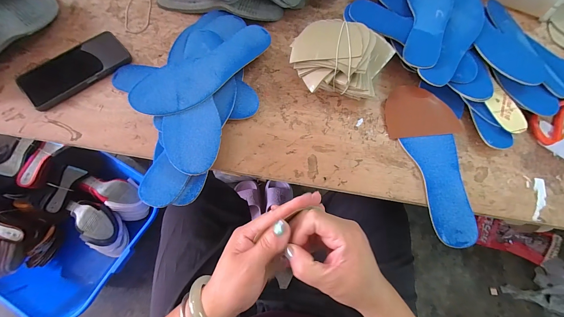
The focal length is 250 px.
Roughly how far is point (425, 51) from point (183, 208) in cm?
53.5

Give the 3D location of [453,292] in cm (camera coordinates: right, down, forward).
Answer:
(67.6, 52.9, 97.3)

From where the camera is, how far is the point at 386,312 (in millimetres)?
243

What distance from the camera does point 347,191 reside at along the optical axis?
0.374 metres

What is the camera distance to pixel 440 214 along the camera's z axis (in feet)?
1.175

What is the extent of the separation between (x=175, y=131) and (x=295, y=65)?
20.7 cm

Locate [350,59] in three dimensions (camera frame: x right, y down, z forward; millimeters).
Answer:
(105, -151, 376)

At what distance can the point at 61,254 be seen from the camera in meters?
0.883

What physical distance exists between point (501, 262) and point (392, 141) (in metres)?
1.038

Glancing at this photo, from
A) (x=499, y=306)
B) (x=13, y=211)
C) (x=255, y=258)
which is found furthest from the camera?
(x=499, y=306)

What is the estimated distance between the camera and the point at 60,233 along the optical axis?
878 mm

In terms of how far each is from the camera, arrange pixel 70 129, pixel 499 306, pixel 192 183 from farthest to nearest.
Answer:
1. pixel 499 306
2. pixel 70 129
3. pixel 192 183

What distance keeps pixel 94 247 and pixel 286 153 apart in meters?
0.915

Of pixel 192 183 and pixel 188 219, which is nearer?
pixel 192 183

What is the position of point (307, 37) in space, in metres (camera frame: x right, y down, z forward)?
(0.040, -0.191, 0.391)

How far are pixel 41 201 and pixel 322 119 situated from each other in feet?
3.326

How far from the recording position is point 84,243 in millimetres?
900

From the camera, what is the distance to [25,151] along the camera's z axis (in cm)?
85.3

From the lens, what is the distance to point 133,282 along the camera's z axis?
0.937 metres

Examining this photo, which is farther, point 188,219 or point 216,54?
point 188,219

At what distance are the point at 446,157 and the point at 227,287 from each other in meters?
0.363

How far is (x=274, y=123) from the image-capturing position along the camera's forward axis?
405 millimetres
